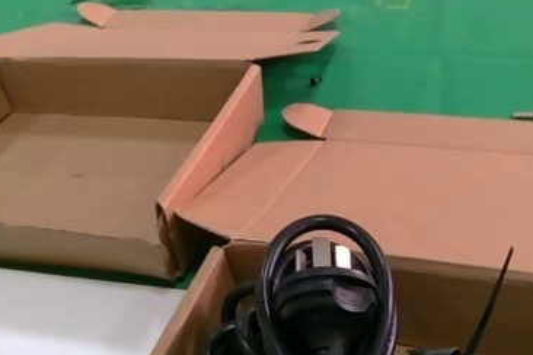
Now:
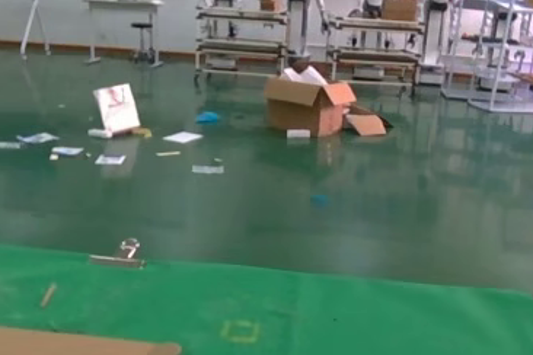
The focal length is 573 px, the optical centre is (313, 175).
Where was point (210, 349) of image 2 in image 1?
[366, 14]
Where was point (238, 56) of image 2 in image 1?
out of view
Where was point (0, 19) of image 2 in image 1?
out of view
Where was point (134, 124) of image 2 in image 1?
out of view
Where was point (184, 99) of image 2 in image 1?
out of view
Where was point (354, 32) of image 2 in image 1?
out of view
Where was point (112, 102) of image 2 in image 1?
out of view
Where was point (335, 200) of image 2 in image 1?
out of view
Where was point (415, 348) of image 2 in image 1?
out of view
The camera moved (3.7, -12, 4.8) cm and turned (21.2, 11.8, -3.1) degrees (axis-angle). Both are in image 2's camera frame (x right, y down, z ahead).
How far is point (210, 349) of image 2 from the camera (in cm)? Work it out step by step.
In image 1: (366, 14)
Lens distortion: small
Corrected for the turn = (366, 14) rotated by (-21.2, -11.8, 3.1) degrees = (249, 231)
Parallax in y = 231 - 349 = -118 px
Pixels from centre = 231 - 175 = 56 px
Depth = (focal length * move down - pixels from centre * move ahead) / parallax = (573 * (-12) - 56 * 4.8) / (-118) = (-6876 - 268.8) / (-118) = -7144.8 / (-118) = 60.5 cm
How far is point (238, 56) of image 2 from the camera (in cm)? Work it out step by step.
In image 1: out of view, so can't triangulate
Estimated depth ~ 702.4 cm
